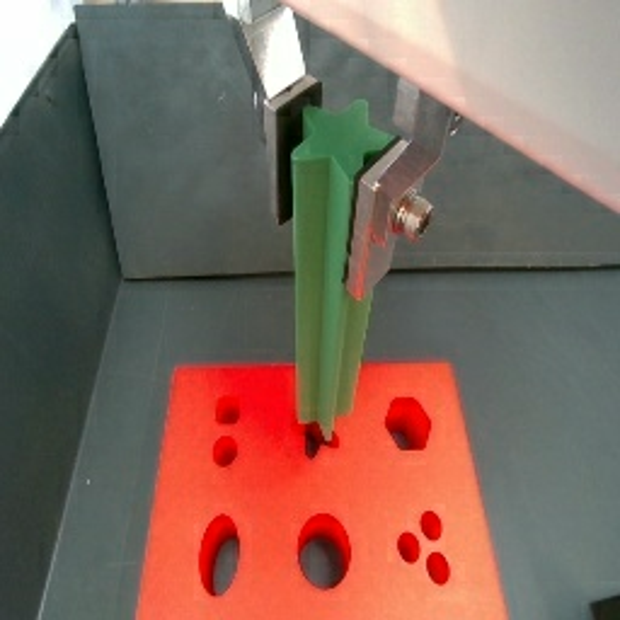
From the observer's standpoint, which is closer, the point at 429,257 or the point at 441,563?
the point at 441,563

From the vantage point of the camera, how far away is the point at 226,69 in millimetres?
379

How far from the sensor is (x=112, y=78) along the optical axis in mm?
379

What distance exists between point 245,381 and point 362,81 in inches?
10.08

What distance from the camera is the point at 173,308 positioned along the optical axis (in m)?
0.403

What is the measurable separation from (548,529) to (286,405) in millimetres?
226

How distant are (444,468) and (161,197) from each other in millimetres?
333

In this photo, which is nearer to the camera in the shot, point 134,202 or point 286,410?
point 286,410

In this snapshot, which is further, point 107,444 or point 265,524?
point 107,444

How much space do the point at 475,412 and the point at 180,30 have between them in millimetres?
398

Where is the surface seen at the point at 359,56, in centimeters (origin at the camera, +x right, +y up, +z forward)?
(5.8, 19.4, 38.2)

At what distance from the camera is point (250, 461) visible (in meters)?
0.278

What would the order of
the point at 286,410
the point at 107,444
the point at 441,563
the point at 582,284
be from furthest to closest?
the point at 582,284 → the point at 107,444 → the point at 286,410 → the point at 441,563

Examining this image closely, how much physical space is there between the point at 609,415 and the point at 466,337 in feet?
0.443

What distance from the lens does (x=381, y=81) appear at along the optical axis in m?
0.386

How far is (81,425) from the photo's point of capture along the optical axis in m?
0.337

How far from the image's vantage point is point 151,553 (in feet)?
0.814

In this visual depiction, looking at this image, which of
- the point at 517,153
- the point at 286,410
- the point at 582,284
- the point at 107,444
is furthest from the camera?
the point at 582,284

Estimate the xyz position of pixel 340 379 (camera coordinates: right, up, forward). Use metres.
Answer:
(0.019, -0.025, 0.193)

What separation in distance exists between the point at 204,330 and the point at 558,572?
1.127 feet

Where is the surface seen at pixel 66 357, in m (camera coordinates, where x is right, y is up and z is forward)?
(-0.209, -0.030, 0.332)

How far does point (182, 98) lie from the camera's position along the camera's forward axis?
38.3 cm

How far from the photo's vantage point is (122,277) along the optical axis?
0.422m
